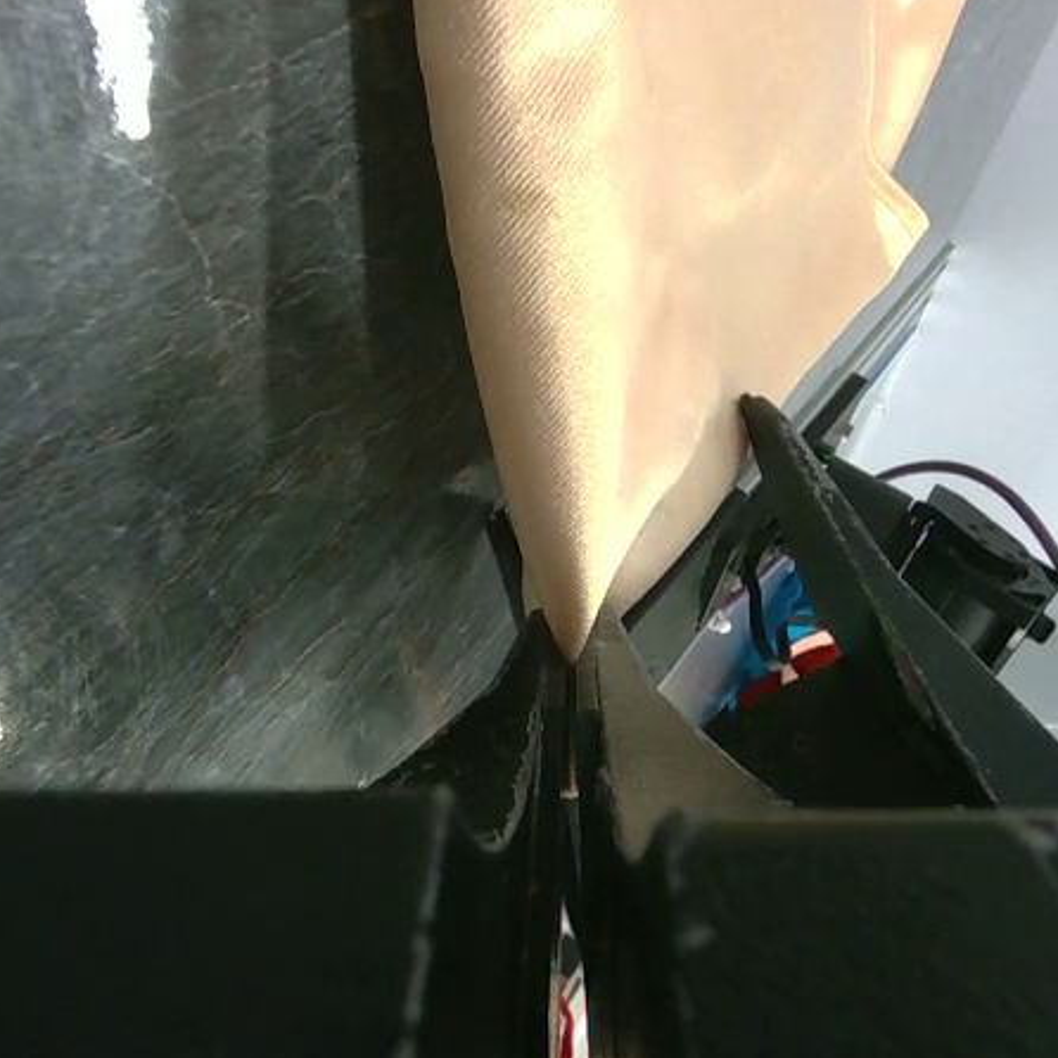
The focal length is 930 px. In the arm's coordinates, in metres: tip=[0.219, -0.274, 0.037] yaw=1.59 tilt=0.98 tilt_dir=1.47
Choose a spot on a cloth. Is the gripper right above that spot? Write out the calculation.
Cloth: at (672, 112)
Where the gripper would land: (415, 528)
Offset right in the picture ~ 0.069 m
Offset up in the picture ~ 0.044 m
Picture right, in the arm's axes = (cos(yaw), sin(yaw)) = (cos(1.59), sin(1.59)) = (-0.019, 1.000)
Picture up, in the arm's axes = (-sin(yaw), cos(yaw)) = (-1.000, -0.019)
Move = offset right * picture right + offset up * picture up = 0.069 * (-0.019, 1.000) + 0.044 * (-1.000, -0.019) = (-0.045, 0.068) m
Goal = tip + move = (0.219, -0.274) + (-0.045, 0.068) = (0.174, -0.206) m
Distance to move = sqrt((-0.045)**2 + 0.068**2) = 0.082 m
Lined up (within 0.02 m)? 0.082 >= 0.02, so no
